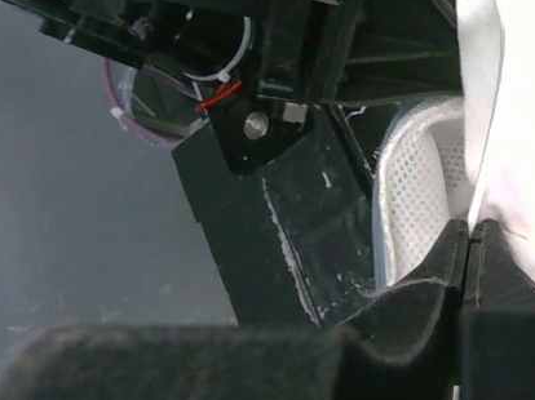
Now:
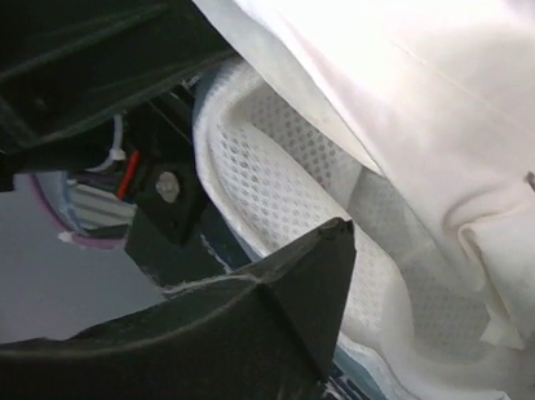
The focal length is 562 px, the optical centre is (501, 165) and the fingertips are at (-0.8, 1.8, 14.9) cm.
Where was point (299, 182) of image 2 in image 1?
[435, 186]
